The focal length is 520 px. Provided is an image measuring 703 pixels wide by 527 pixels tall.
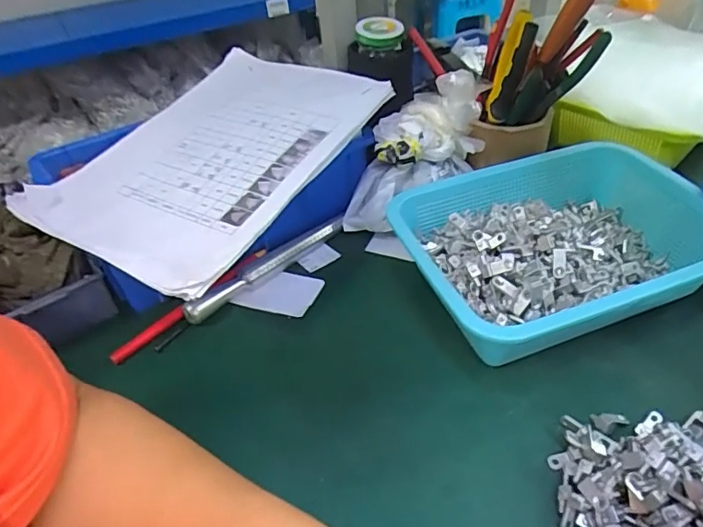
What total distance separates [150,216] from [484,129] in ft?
1.067

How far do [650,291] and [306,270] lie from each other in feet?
1.008

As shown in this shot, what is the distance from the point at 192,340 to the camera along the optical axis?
18.52 inches

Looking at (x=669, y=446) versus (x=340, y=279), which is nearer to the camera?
(x=669, y=446)

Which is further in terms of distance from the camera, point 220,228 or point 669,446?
point 220,228

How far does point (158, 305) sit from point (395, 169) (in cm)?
26.2

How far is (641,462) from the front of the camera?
30.9 cm

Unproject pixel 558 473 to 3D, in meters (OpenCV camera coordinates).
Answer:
(0.139, 0.140, 0.342)

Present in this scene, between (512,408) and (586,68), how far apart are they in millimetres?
290

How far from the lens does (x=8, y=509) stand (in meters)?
0.235

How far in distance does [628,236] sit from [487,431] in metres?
0.247

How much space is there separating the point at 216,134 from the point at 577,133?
15.17 inches

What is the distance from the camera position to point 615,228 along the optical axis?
0.486m

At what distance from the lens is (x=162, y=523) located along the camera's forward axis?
256 millimetres

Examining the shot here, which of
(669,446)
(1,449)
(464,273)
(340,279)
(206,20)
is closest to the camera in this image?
(1,449)

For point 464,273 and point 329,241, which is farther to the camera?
point 329,241

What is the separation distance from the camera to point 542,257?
40.0cm

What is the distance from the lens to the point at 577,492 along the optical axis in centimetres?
31.6

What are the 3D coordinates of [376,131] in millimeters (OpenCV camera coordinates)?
(26, -135, 534)

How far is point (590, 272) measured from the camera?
0.397 m

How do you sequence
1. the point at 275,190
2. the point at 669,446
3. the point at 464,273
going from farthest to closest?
the point at 275,190, the point at 464,273, the point at 669,446

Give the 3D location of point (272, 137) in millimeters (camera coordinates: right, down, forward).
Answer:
(-77, -123, 519)

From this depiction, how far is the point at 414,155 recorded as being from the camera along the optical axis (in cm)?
50.9
